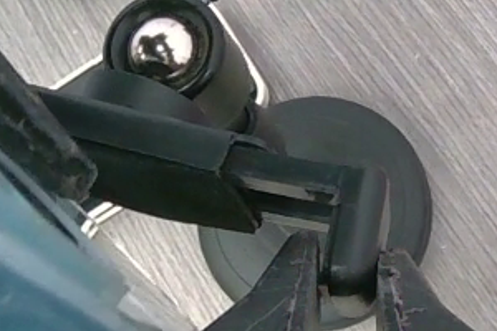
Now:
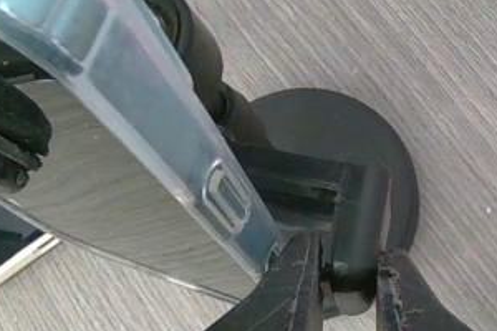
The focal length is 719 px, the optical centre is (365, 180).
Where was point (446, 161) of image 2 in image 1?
out of view
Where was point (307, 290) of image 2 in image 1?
on the gripper
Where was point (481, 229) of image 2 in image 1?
out of view
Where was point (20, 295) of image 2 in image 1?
hidden
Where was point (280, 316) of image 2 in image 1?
on the gripper
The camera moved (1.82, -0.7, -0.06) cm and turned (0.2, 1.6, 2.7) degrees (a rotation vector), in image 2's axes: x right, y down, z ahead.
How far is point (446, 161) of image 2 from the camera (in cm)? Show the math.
Same point in image 1: out of view, so can't triangulate
Depth ≈ 34.9 cm
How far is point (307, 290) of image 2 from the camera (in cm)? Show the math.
Same point in image 1: it moves with the camera, so can't triangulate
Depth ≈ 11.5 cm
